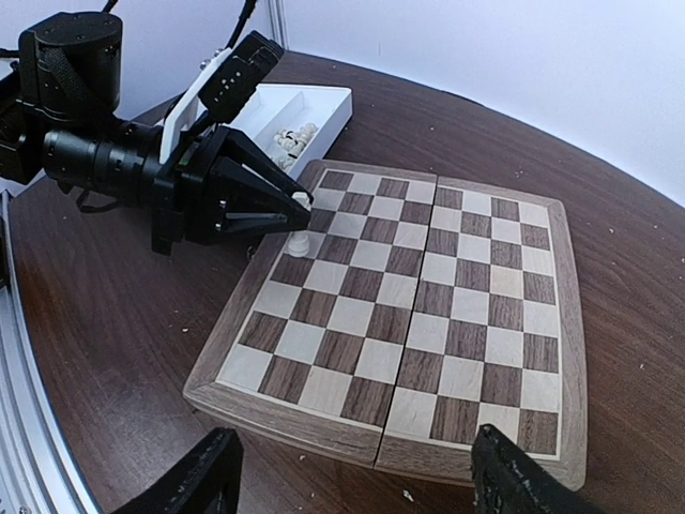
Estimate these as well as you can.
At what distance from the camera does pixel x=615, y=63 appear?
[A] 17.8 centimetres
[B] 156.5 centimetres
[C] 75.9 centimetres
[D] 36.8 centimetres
D
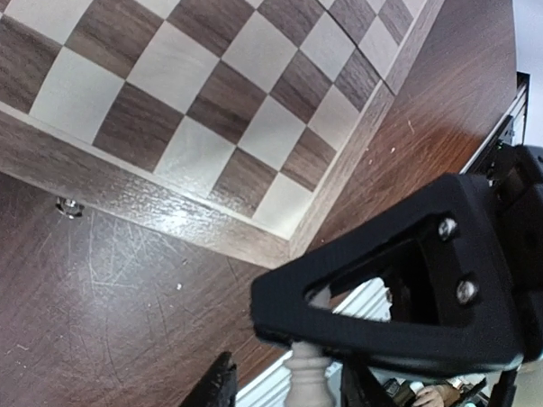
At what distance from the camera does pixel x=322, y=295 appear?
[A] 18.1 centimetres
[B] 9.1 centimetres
B
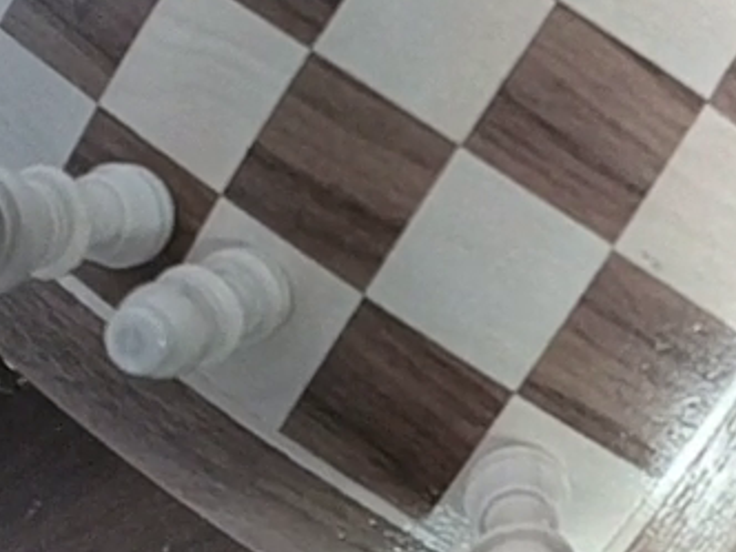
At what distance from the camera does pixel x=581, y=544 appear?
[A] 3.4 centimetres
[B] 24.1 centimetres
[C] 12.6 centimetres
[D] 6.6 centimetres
C
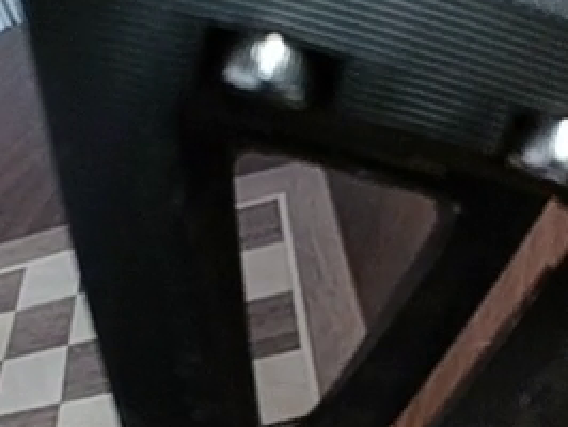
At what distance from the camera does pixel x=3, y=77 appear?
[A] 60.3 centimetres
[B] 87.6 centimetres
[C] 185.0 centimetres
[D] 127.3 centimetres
A
